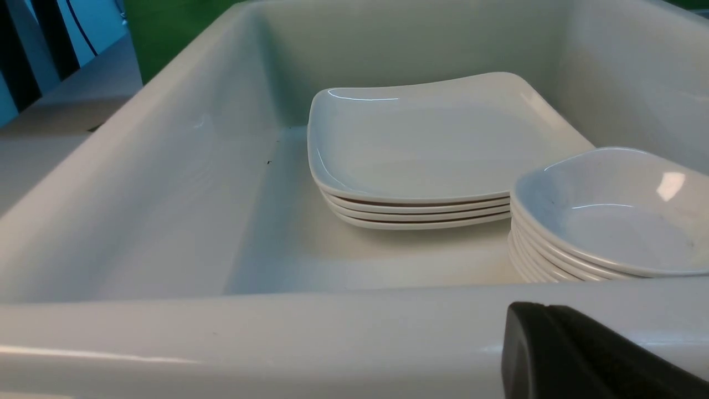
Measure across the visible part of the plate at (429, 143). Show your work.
Real size ≈ 23.7 cm
Opposite edges: (308, 154), (572, 127)
Apparent size = √((572 - 308)² + (154 - 127)²) = 265 px
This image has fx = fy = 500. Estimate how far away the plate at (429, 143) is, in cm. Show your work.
Depth = focal length · real size / apparent size = 500 · 23.7 / 265 = 44.7 cm
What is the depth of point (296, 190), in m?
0.466
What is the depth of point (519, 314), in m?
0.107
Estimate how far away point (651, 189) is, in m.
0.328
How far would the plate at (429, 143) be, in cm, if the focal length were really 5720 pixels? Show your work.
Depth = focal length · real size / apparent size = 5720 · 23.7 / 265 = 511.6 cm
